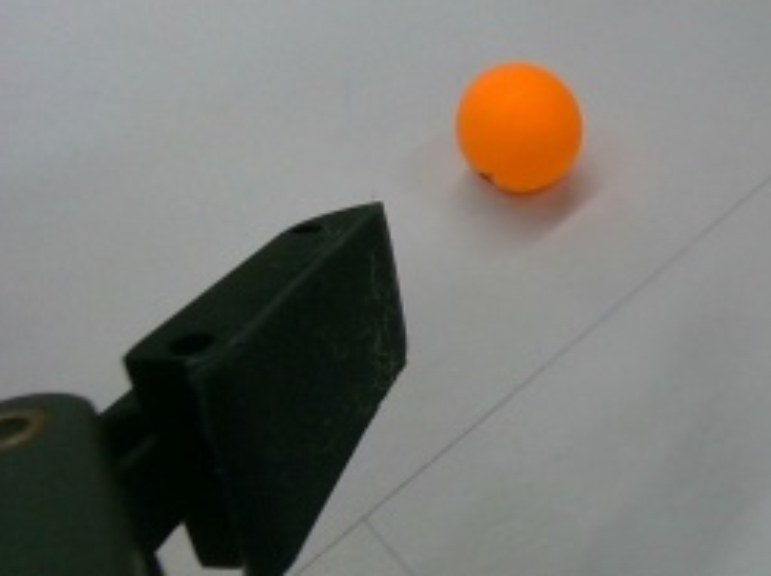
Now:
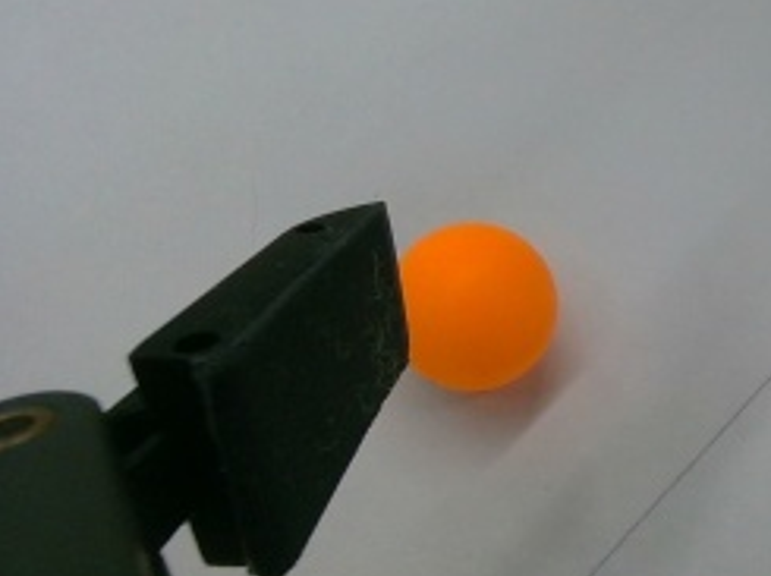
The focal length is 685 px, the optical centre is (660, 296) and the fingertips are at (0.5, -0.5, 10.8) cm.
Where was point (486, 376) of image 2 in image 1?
[525, 179]
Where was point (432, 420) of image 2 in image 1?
[481, 213]
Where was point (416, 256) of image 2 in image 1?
[474, 87]
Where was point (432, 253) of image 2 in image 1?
[484, 85]
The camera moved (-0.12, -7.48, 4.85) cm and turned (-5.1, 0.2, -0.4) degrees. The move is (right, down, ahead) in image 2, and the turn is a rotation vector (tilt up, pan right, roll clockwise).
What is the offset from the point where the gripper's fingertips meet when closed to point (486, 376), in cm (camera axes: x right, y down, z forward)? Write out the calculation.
In image 1: (525, 179)
Lens distortion: small
Corrected for the turn = (525, 179) rotated by (5.1, -0.2, 0.4) degrees = (521, 114)
Shift in y = 114 - 376 = -262 px
Pixels from centre = 114 - 296 = -182 px
Depth = (focal length * move down - pixels from centre * move ahead) / shift = (685 * (-7.48) - (-182) * 4.85) / (-262) = (-5123.8 - (-882.7)) / (-262) = -4241.1 / (-262) = 16.2 cm
Right of the camera = (x - centre x) * depth / focal length = (486 - 660) * 16.2 / 685 = -4.1 cm
Down from the camera = (y - centre y) * depth / focal length = (376 - 296) * 16.2 / 685 = 1.9 cm
Offset = (right, down, depth) - fingertips = (-4.1, 1.9, 16.2) - (0.5, -0.5, 10.8) = (-4.6, 2.4, 5.4) cm
Would the fingertips close on that exact spot? no
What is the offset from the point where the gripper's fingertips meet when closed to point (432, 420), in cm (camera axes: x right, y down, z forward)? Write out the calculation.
In image 1: (481, 213)
Lens distortion: small
Corrected for the turn = (481, 213) rotated by (5.1, -0.2, 0.4) degrees = (477, 149)
Shift in y = 149 - 420 = -271 px
Pixels from centre = 149 - 296 = -147 px
Depth = (focal length * move down - pixels from centre * move ahead) / shift = (685 * (-7.48) - (-147) * 4.85) / (-271) = (-5123.8 - (-712.95)) / (-271) = -4410.85 / (-271) = 16.3 cm
Right of the camera = (x - centre x) * depth / focal length = (432 - 660) * 16.3 / 685 = -5.4 cm
Down from the camera = (y - centre y) * depth / focal length = (420 - 296) * 16.3 / 685 = 3.0 cm
Offset = (right, down, depth) - fingertips = (-5.4, 3.0, 16.3) - (0.5, -0.5, 10.8) = (-5.9, 3.5, 5.5) cm
Would the fingertips close on that exact spot? no
